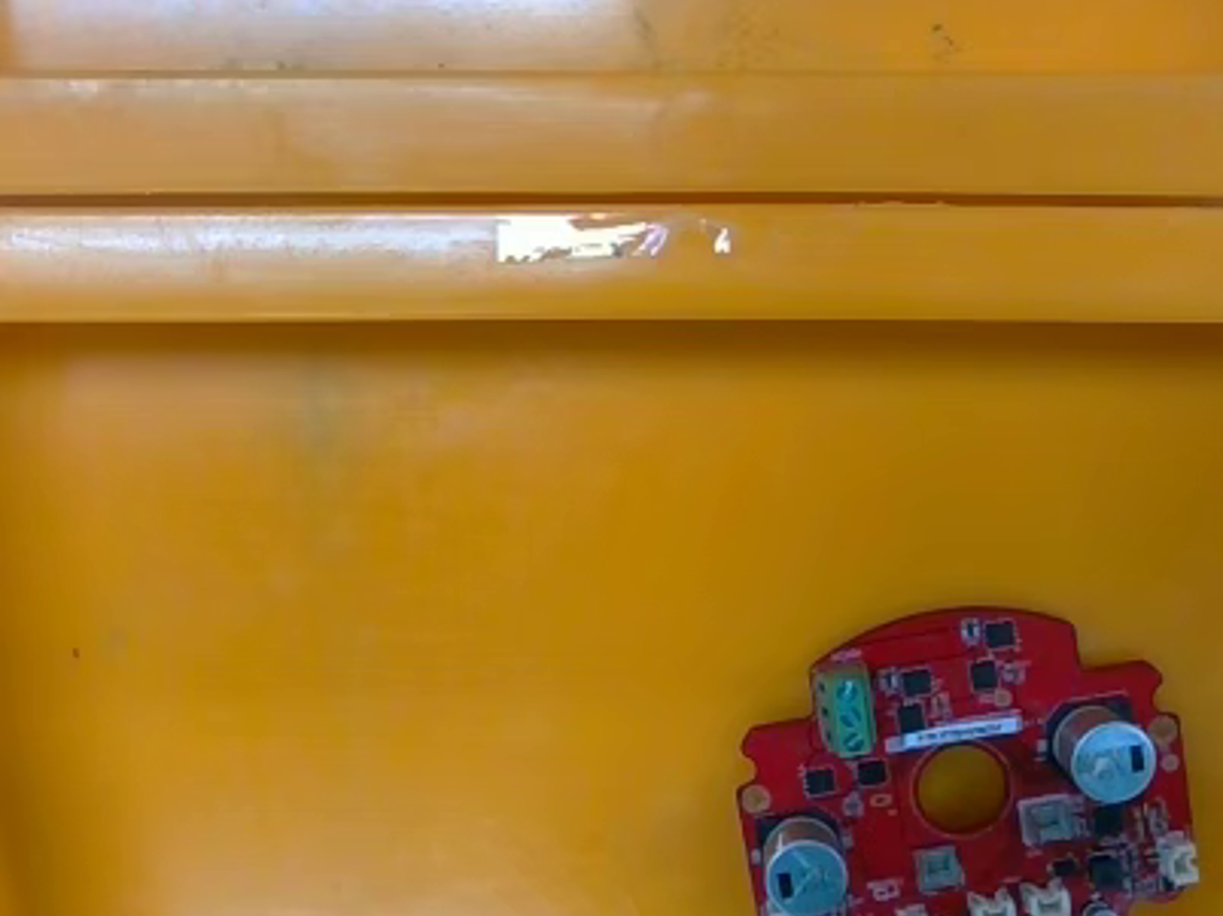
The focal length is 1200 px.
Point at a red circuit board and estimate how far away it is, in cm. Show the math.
Location: (1011, 689)
Edge pixels: (748, 852), (1188, 789)
Apparent size = sqrt((1188 - 748)**2 + (852 - 789)**2) = 444 px
Actual size ~ 9.2 cm
Distance from the camera = focal length * actual size / apparent size = 1200 * 9.2 / 444 = 24.9 cm
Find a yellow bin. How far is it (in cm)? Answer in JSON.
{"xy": [427, 363], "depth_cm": 22.8}
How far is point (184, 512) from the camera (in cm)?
23.7
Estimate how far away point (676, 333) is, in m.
0.226
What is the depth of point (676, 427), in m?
0.232
